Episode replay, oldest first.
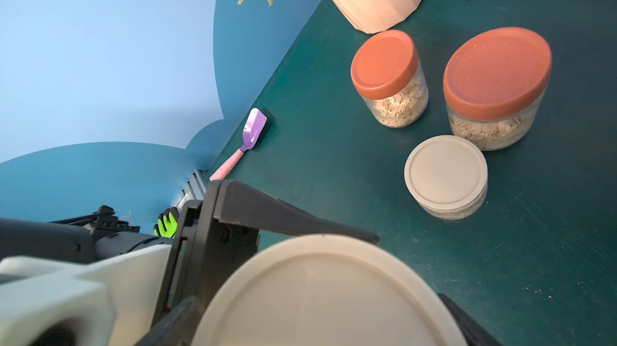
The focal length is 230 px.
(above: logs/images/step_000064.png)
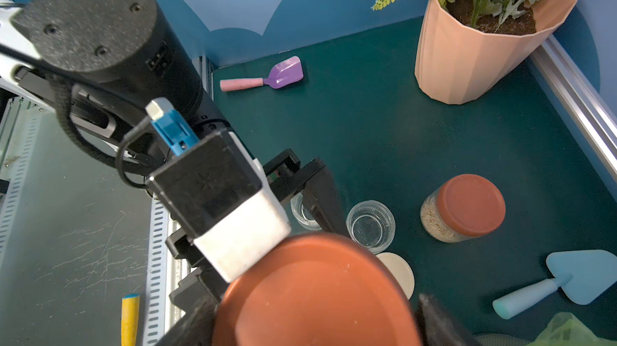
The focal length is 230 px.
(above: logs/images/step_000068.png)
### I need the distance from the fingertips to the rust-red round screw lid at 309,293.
From the fingertips, the distance to the rust-red round screw lid at 309,293 comes to 0.019 m.

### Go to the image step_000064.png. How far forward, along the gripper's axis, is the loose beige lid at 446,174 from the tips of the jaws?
The approach depth from the fingertips to the loose beige lid at 446,174 is about 0.168 m.

